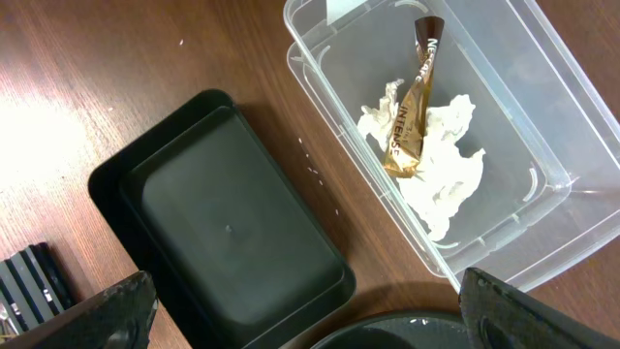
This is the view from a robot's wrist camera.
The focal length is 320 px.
- Stitching this image onto the right end of a panorama, would the shallow black tray @ <209, 218> sit nearer the stitch line than the far edge?
- yes
- If the two vertical halves of the frame changed places, would the white tissue @ <436, 190> be found to the left of the centre line?
- yes
- Sliding the camera sideways to centre the white tissue @ <436, 190>, which way should it move, right or left?
- right
